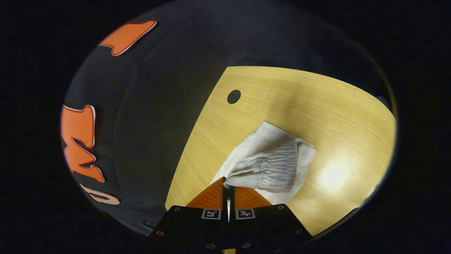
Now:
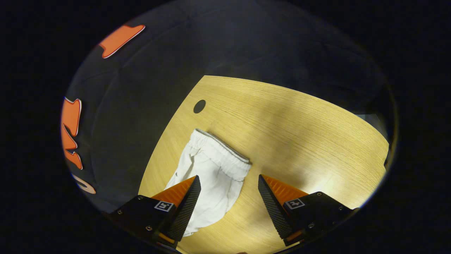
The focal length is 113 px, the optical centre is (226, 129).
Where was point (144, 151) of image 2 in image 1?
[174, 151]
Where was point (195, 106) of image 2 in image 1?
[228, 96]
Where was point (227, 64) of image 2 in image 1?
[247, 54]
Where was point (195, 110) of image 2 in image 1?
[230, 101]
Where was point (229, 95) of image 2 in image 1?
[266, 83]
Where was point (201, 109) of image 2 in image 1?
[236, 99]
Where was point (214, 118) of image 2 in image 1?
[256, 106]
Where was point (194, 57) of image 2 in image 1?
[215, 49]
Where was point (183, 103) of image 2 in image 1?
[212, 95]
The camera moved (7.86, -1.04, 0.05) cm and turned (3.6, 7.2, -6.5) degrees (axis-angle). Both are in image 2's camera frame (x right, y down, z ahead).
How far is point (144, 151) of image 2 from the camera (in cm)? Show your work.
In image 1: (174, 151)
Lens distortion: too large to triangulate
Estimated depth ≈ 39.7 cm
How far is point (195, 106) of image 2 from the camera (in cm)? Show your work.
In image 1: (228, 96)
Lens distortion: too large to triangulate
Estimated depth ≈ 36.4 cm
